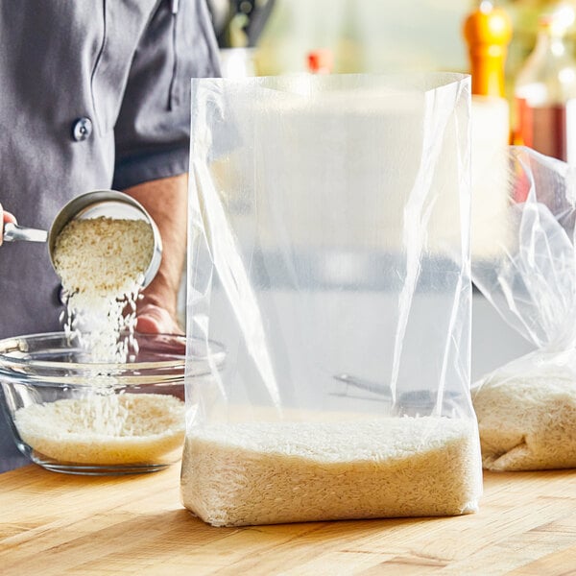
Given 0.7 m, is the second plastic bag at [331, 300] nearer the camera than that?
No

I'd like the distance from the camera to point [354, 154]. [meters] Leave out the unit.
1.22

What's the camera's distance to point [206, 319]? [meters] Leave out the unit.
1.23

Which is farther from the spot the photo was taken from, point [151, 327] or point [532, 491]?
point [151, 327]

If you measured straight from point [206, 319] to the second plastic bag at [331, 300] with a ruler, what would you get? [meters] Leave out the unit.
0.10

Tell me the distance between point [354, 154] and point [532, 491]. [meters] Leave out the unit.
0.30

